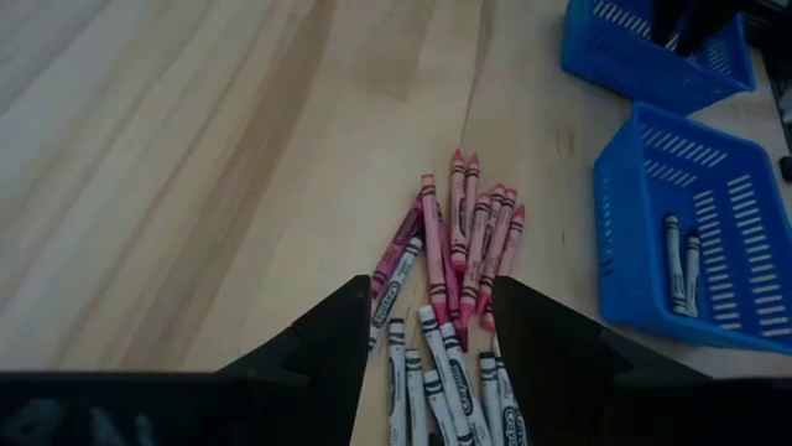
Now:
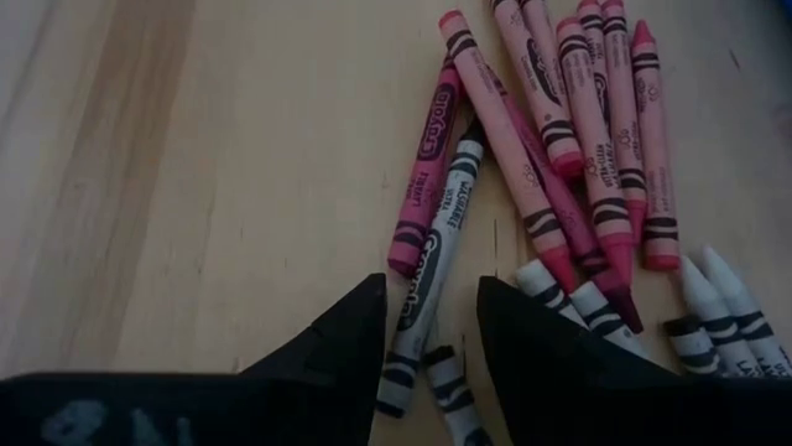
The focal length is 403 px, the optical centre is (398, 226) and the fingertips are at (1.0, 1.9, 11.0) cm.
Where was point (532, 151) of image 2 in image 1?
[445, 254]
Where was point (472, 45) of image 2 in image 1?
[432, 193]
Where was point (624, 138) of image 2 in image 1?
[490, 261]
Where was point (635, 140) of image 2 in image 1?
[495, 264]
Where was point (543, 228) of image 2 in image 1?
[438, 292]
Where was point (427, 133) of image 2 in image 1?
[400, 231]
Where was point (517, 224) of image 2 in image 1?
[427, 287]
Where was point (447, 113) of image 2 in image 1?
[412, 224]
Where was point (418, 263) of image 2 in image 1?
[384, 296]
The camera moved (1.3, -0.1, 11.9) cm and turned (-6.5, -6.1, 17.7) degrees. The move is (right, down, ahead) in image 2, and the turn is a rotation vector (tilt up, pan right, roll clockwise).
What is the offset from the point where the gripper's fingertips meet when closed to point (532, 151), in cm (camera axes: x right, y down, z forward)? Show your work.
Same point in image 1: (445, 254)
Lens distortion: small
With the camera's turn undone = (445, 254) rotated by (6.5, 6.1, -17.7) degrees = (488, 186)
Shift in x = 488 - 532 = -44 px
Pixels from centre = 488 - 398 = 90 px
Depth = (focal length * move right - pixels from centre * move ahead) / shift = (403 * 1.3 - 90 * 11.9) / (-44) = (523.9 - 1071) / (-44) = -547.1 / (-44) = 12.4 cm
Right of the camera = (x - centre x) * depth / focal length = (532 - 398) * 12.4 / 403 = 4.1 cm
Down from the camera = (y - centre y) * depth / focal length = (151 - 226) * 12.4 / 403 = -2.3 cm
From the fingertips = (right, down, depth) - fingertips = (4.1, -2.3, 12.4) - (1.0, 1.9, 11.0) = (3.1, -4.2, 1.4) cm
Between the fingers? no
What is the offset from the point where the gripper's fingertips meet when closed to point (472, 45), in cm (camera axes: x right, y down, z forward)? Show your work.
Same point in image 1: (432, 193)
Lens distortion: small
With the camera's turn undone = (432, 193) rotated by (6.5, 6.1, -17.7) degrees = (457, 130)
Shift in y = 130 - 45 = 85 px
Pixels from centre = 130 - 226 = -96 px
Depth = (focal length * move down - pixels from centre * move ahead) / shift = (403 * (-0.1) - (-96) * 11.9) / 85 = (-40.3 - (-1142.4)) / 85 = 1102.1 / 85 = 13.0 cm
Right of the camera = (x - centre x) * depth / focal length = (472 - 398) * 13.0 / 403 = 2.4 cm
Down from the camera = (y - centre y) * depth / focal length = (45 - 226) * 13.0 / 403 = -5.8 cm
From the fingertips = (right, down, depth) - fingertips = (2.4, -5.8, 13.0) - (1.0, 1.9, 11.0) = (1.4, -7.7, 2.0) cm
Between the fingers? no
